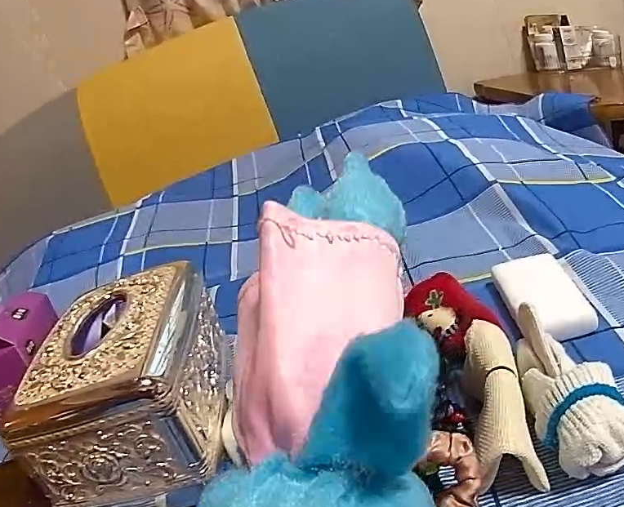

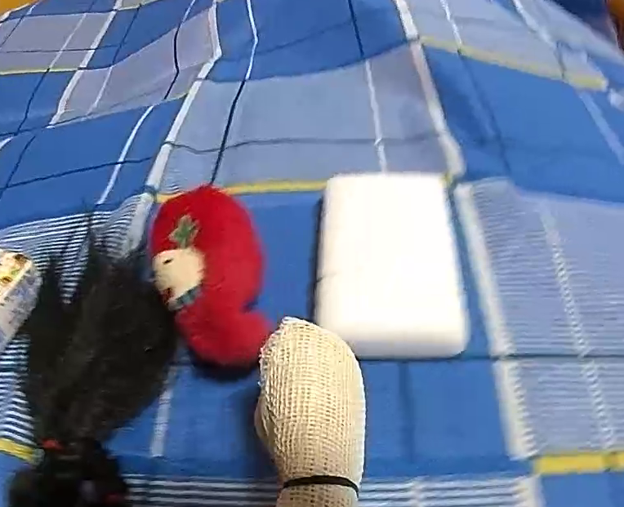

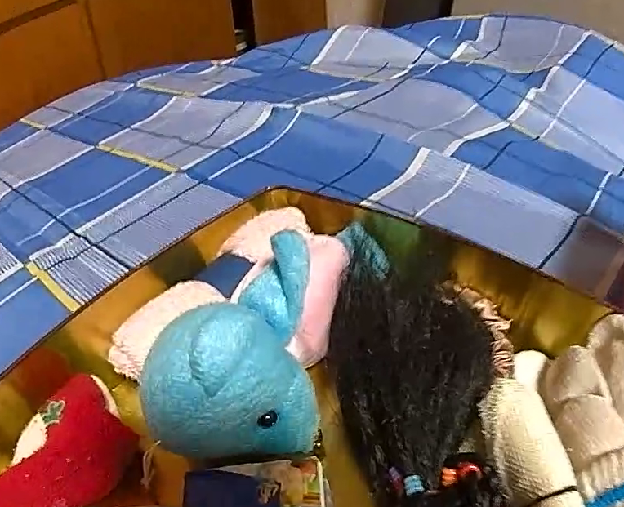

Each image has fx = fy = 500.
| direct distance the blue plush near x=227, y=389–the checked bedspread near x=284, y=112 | 38.1 cm. |
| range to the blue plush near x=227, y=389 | 15.8 cm. |
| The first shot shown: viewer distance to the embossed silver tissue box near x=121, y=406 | 24.2 cm. |
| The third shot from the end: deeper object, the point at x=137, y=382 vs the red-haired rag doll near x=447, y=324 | The red-haired rag doll near x=447, y=324. |
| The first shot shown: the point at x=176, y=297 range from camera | 32.8 cm. |
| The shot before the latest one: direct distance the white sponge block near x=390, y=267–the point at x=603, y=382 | 10.2 cm. |
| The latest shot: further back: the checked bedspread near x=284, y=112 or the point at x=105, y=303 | The checked bedspread near x=284, y=112. |
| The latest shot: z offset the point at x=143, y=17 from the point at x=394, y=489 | 79.0 cm. |
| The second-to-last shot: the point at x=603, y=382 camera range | 17.9 cm. |
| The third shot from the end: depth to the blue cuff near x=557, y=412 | 22.2 cm. |
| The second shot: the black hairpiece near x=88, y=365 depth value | 17.0 cm. |
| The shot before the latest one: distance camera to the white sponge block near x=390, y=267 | 20.5 cm. |
